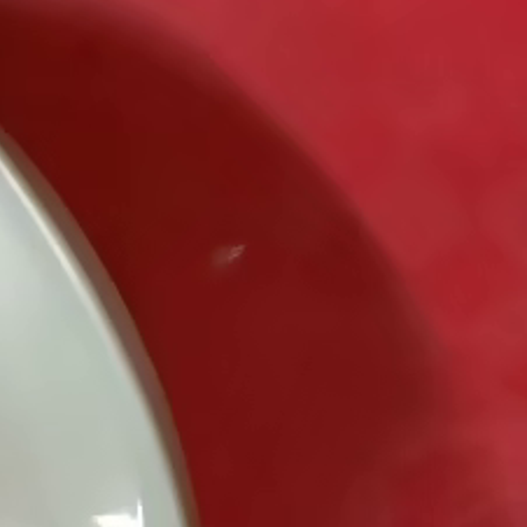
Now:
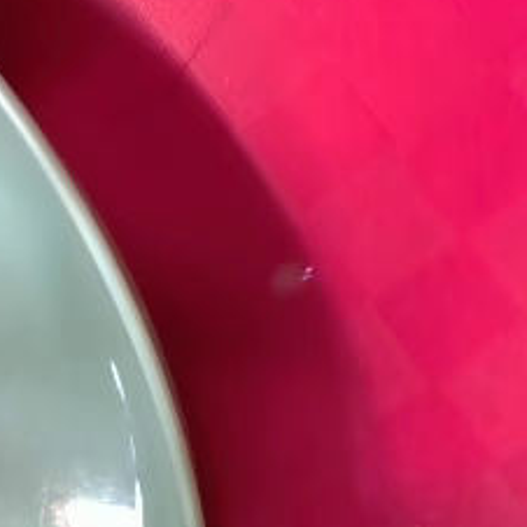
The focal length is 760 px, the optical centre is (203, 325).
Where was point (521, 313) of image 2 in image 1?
[395, 266]
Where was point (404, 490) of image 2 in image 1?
[330, 416]
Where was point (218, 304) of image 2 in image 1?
[170, 286]
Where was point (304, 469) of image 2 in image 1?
[252, 410]
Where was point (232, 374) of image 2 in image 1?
[187, 340]
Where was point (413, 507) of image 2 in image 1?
[339, 429]
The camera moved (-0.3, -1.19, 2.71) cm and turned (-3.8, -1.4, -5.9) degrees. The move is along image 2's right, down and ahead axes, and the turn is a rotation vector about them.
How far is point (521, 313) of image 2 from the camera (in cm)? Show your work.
Same point in image 1: (395, 266)
Lens distortion: small
With the camera's turn undone = (395, 266) rotated by (3.8, 1.4, 5.9) degrees = (424, 236)
Shift in x = 424 - 521 = -97 px
Pixels from centre = 424 - 203 = 221 px
Depth = (focal length × move right - pixels from centre × move ahead) / shift = (760 × (-0.3) - 221 × 2.71) / (-97) = (-228 - 598.91) / (-97) = -826.91 / (-97) = 8.5 cm
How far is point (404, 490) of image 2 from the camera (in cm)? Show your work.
Same point in image 1: (330, 416)
Lens distortion: small
With the camera's turn undone = (330, 416) rotated by (3.8, 1.4, 5.9) degrees = (341, 379)
Shift in y = 379 - 490 = -111 px
Pixels from centre = 379 - 325 = 54 px
Depth = (focal length × move down - pixels from centre × move ahead) / shift = (760 × (-1.19) - 54 × 2.71) / (-111) = (-904.4 - 146.34) / (-111) = -1050.74 / (-111) = 9.5 cm
